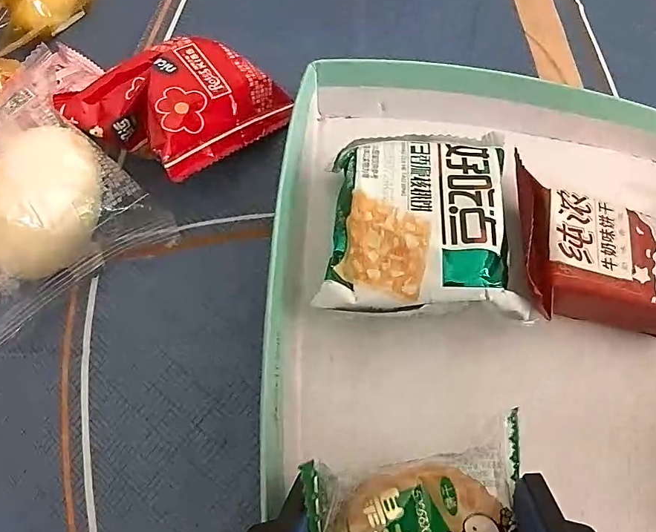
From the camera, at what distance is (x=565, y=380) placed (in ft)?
0.45

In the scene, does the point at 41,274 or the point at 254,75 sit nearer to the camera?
the point at 41,274

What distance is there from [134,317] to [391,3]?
20.0cm

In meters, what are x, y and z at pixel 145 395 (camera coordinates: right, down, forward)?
(-0.064, 0.041, 0.144)

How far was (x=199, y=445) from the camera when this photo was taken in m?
0.14

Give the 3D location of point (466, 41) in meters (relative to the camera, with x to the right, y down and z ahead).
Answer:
(0.063, -0.119, 0.207)

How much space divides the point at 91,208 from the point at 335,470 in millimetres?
120

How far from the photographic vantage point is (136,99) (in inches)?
5.94

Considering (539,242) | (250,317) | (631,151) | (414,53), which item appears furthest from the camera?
(414,53)

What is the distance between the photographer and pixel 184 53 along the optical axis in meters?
0.15

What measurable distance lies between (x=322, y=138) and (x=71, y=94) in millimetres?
107

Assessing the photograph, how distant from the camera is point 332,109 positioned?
0.582 feet

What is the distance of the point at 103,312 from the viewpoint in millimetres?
158

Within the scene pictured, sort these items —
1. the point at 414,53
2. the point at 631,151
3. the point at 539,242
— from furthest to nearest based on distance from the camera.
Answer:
the point at 414,53 > the point at 631,151 > the point at 539,242

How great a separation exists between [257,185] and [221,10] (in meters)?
0.13

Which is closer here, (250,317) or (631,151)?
(250,317)

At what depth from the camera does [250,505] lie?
0.13m

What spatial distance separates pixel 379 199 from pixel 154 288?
0.09 meters

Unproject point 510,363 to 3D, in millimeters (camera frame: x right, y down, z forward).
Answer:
(60, 31, 140)

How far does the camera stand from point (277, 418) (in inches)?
4.75

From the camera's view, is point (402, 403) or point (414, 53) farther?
point (414, 53)

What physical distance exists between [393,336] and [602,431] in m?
0.08

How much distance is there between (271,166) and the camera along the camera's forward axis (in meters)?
0.18
